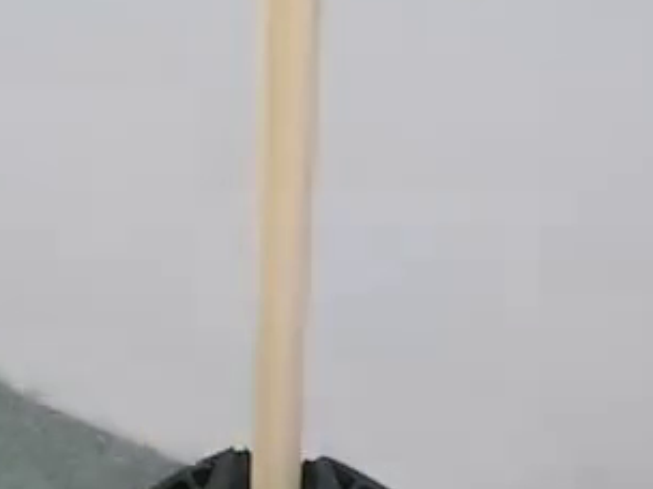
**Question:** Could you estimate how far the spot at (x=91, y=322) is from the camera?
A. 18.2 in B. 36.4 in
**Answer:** A

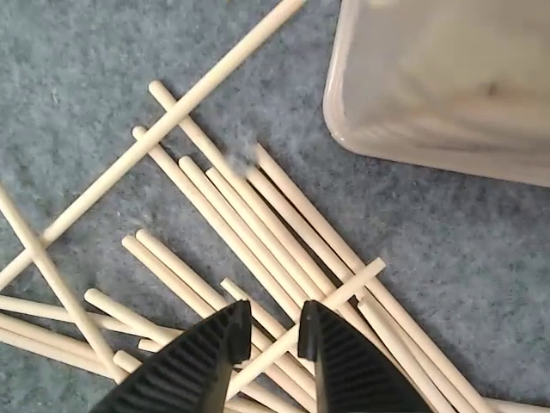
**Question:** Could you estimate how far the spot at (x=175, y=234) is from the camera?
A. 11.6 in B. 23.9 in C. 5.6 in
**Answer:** C

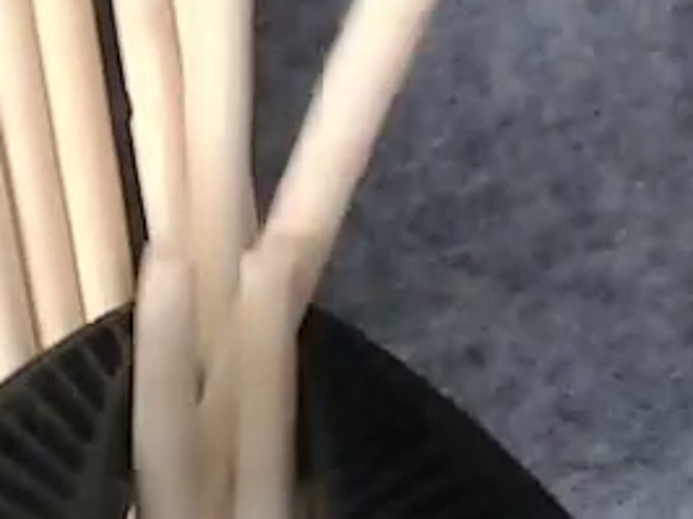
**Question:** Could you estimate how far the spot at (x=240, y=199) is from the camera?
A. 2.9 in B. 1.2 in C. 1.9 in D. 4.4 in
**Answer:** D

